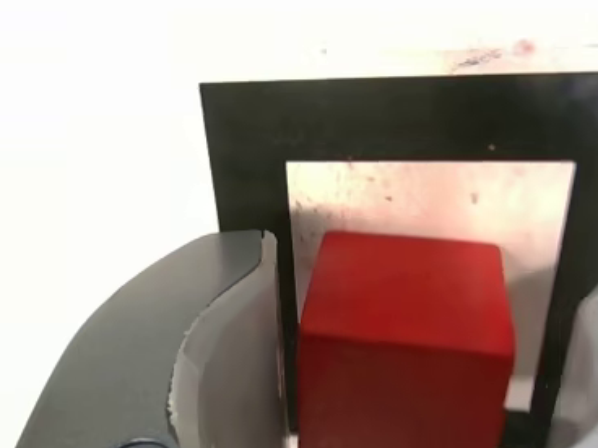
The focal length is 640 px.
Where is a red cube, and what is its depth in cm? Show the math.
Location: (407, 325)
Endpoints: (299, 351), (511, 369)
Span in the image = sqrt((511 - 299)**2 + (369 - 351)**2) = 213 px
Physical span ~ 3.9 cm
Depth = focal length * physical span / span in the image = 640 * 3.9 / 213 = 11.7 cm
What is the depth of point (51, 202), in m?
0.164
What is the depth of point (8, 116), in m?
0.152
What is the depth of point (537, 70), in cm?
12.3
